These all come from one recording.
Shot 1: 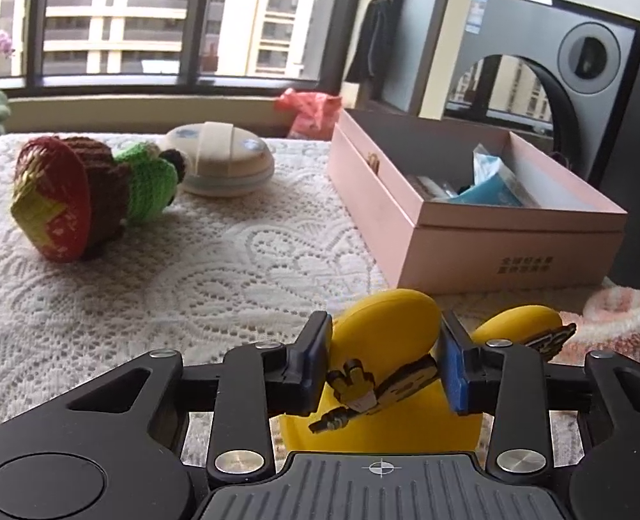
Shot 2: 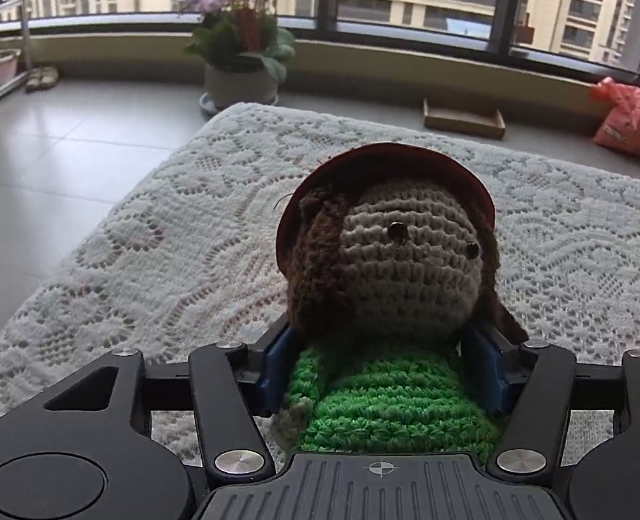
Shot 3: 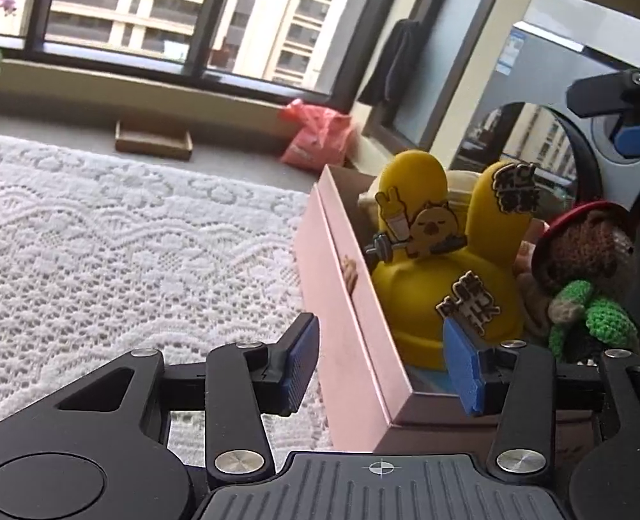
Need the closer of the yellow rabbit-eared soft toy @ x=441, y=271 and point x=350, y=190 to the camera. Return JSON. {"answer": "yellow rabbit-eared soft toy @ x=441, y=271"}
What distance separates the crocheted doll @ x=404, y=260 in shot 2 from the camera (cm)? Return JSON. {"answer_cm": 11.2}
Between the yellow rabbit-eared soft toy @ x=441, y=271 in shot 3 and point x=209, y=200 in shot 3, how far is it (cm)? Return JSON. {"answer_cm": 20.4}
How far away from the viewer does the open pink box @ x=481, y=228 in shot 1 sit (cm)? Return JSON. {"answer_cm": 29.3}
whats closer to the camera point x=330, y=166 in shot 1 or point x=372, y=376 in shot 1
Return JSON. {"answer": "point x=372, y=376 in shot 1"}
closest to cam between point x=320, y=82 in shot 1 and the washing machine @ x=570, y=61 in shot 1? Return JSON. {"answer": "washing machine @ x=570, y=61 in shot 1"}
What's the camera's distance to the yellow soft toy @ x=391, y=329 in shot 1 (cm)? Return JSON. {"answer_cm": 11.9}
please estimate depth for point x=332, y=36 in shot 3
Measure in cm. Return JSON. {"answer_cm": 192.1}
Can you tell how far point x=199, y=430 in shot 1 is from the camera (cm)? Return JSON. {"answer_cm": 19.1}
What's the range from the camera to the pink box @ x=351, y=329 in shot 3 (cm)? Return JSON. {"answer_cm": 21.5}
